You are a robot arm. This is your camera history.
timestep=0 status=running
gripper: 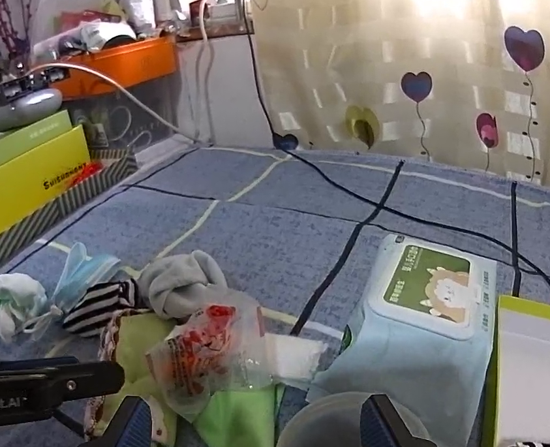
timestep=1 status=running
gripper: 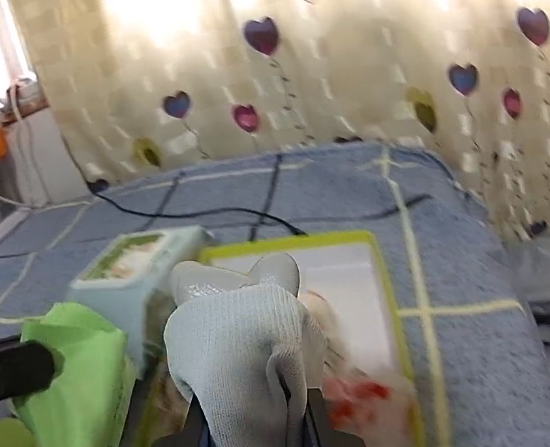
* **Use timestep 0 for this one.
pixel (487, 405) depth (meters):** 0.200
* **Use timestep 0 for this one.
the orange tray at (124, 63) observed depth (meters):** 0.621
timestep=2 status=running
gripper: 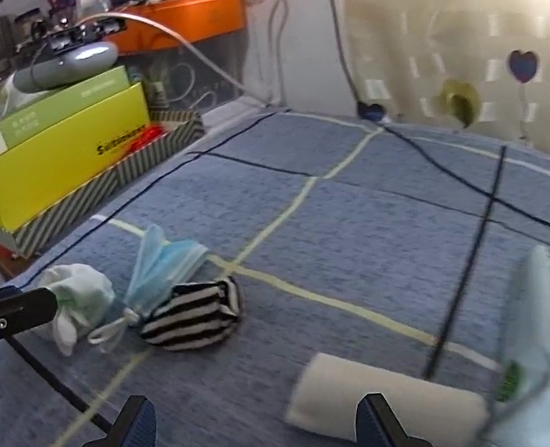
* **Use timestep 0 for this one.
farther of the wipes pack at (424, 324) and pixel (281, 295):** pixel (281, 295)
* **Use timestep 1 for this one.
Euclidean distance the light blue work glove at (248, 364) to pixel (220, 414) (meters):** 0.016
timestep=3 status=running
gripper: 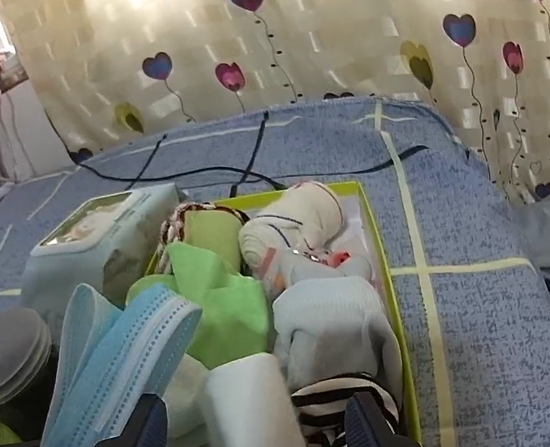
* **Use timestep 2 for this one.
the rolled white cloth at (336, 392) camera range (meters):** 0.190
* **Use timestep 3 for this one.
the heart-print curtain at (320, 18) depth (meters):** 0.508
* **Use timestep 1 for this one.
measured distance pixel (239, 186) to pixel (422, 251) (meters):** 0.297
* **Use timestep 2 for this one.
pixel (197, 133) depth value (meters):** 0.576
